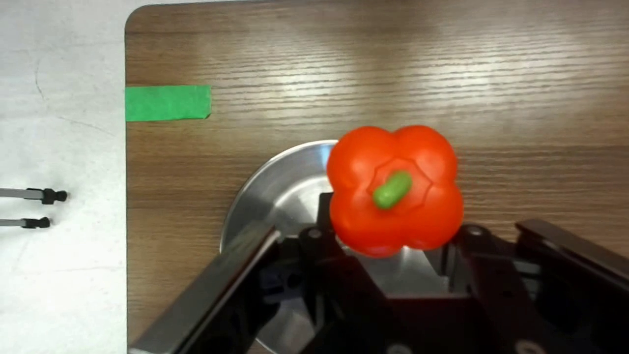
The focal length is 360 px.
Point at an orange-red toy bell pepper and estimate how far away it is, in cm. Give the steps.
Location: (395, 217)
Edges: (333, 195), (456, 185)
Apparent size = sqrt((456 - 333)**2 + (195 - 185)**2) = 123 px
Actual size ~ 4.1 cm
Depth = focal length * actual size / apparent size = 360 * 4.1 / 123 = 12.0 cm
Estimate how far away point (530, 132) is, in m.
0.235
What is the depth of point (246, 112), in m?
0.244
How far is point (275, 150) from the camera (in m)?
0.243
